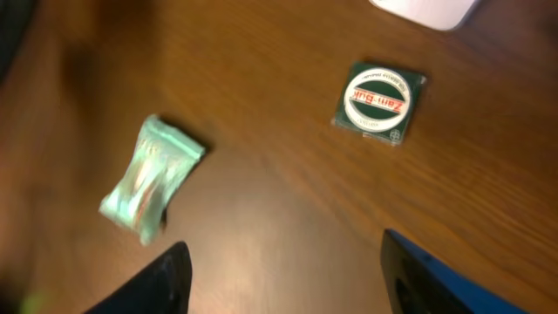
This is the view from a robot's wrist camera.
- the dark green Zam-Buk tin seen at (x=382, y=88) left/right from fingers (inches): right: 4
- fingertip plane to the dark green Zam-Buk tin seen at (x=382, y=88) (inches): 7
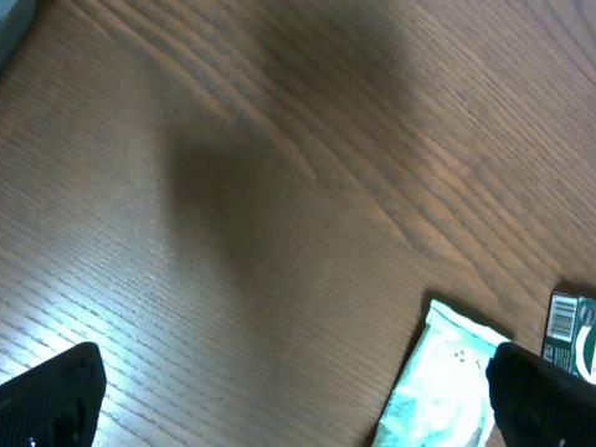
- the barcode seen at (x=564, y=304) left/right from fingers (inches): right: 8
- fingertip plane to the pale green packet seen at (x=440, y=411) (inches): 4
